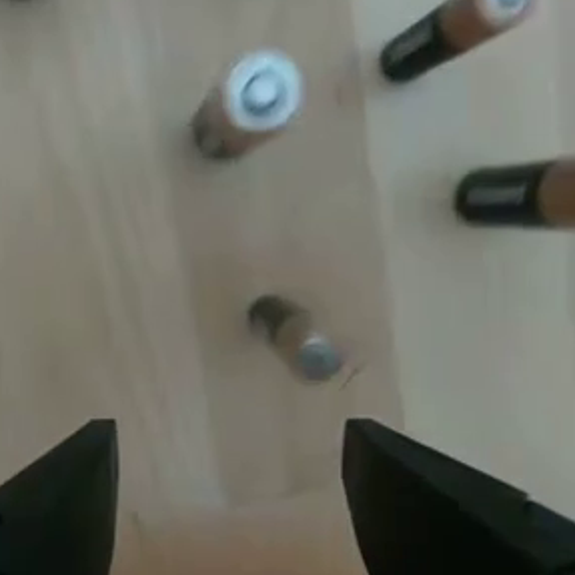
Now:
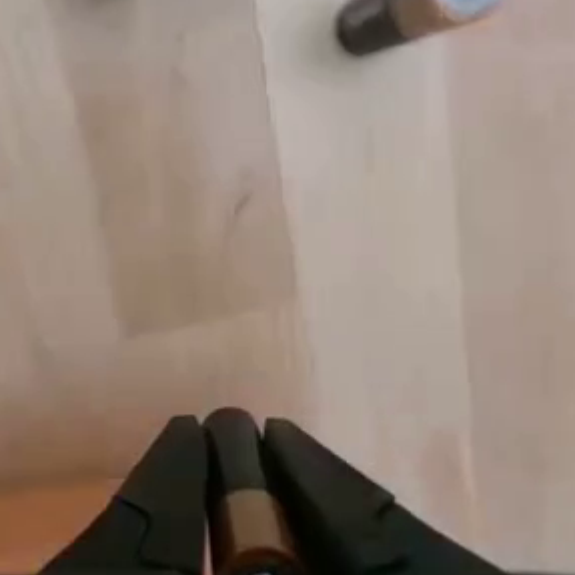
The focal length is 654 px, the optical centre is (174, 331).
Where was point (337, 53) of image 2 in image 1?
[454, 218]
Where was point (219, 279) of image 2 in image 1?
[329, 448]
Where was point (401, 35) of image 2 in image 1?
[541, 220]
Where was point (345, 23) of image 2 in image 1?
[469, 197]
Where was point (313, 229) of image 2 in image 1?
[428, 396]
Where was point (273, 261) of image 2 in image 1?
hidden
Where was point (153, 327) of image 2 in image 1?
[258, 497]
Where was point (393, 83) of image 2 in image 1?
[515, 250]
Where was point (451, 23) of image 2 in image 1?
out of view
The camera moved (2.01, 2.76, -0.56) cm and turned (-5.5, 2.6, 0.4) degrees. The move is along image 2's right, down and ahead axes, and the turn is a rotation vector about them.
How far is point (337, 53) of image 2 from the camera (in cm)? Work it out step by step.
In image 1: (454, 218)
Lens distortion: small
Without the rotation = (454, 218) rotated by (5.5, -2.6, -0.4) degrees = (424, 153)
Shift in y = 153 − 53 = 100 px
Pixels from centre = 153 − 331 = -178 px
Depth = (focal length × move down − pixels from centre × move ahead) ÷ shift = (654 × 2.76 − (-178) × (-0.56)) ÷ 100 = (1805.04 − 99.68) ÷ 100 = 1705.36 ÷ 100 = 17.1 cm
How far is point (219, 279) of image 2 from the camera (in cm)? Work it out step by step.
In image 1: (329, 448)
Lens distortion: small
Without the rotation = (329, 448) rotated by (5.5, -2.6, -0.4) degrees = (297, 382)
Shift in y = 382 − 279 = 103 px
Pixels from centre = 382 − 331 = 51 px
Depth = (focal length × move down − pixels from centre × move ahead) ÷ shift = (654 × 2.76 − 51 × (-0.56)) ÷ 103 = (1805.04 − (-28.56)) ÷ 103 = 1833.6 ÷ 103 = 17.8 cm
